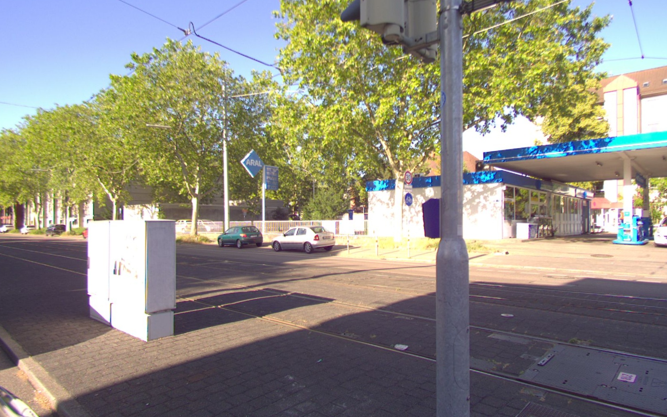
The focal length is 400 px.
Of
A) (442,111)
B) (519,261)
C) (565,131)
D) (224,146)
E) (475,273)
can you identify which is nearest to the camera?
(442,111)

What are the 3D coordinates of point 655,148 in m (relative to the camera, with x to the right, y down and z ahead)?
(15.18, -2.73, 18.64)

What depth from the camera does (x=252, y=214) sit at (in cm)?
5217

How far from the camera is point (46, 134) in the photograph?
142 ft

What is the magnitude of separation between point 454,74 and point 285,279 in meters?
8.16

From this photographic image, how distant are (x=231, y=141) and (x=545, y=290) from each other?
1260 inches

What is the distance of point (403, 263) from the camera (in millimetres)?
15513

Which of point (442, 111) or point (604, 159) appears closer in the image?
point (442, 111)

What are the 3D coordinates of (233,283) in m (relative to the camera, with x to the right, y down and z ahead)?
(-2.27, 1.67, 9.18)

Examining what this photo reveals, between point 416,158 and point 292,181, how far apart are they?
40.1 m

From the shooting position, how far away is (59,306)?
22.6ft

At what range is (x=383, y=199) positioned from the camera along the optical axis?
2813 cm

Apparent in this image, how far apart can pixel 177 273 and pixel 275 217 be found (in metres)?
50.0

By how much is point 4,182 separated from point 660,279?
7301 centimetres

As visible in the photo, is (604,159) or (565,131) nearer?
(604,159)

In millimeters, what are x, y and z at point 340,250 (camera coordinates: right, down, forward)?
(385, 2273, 22317)

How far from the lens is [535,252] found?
58.0 ft

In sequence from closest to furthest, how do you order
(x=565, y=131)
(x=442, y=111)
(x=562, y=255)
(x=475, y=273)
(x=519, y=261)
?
(x=442, y=111) → (x=475, y=273) → (x=519, y=261) → (x=562, y=255) → (x=565, y=131)

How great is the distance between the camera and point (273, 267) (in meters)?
12.7

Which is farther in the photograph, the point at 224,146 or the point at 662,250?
the point at 224,146

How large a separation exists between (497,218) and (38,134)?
170 feet

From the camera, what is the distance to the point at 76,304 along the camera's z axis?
694 cm

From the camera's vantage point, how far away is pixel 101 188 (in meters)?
43.5
